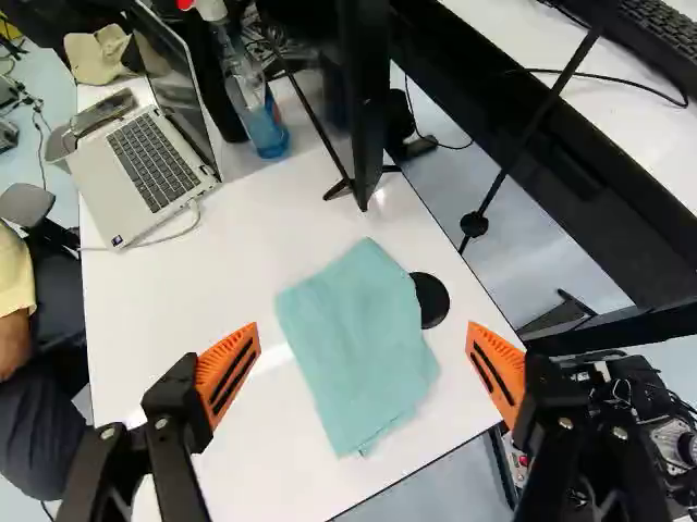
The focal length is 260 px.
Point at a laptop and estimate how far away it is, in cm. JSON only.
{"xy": [138, 173], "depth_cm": 50.9}
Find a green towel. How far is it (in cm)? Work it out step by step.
Location: (350, 320)
Opposite edges: (330, 264), (397, 424)
Size in pixels = sqrt((397 - 330)^2 + (424 - 264)^2) = 173 px
Real size ≈ 24.5 cm
Depth = focal length * real size / size in pixels = 260 * 24.5 / 173 = 36.8 cm
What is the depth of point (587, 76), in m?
0.267
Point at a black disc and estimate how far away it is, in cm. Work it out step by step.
Location: (431, 293)
Opposite edges: (426, 273), (438, 323)
Size in pixels = sqrt((438 - 426)^2 + (323 - 273)^2) = 51 px
Real size ≈ 7.9 cm
Depth = focal length * real size / size in pixels = 260 * 7.9 / 51 = 40.3 cm
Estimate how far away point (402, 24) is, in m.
0.474
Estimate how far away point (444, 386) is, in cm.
34.7
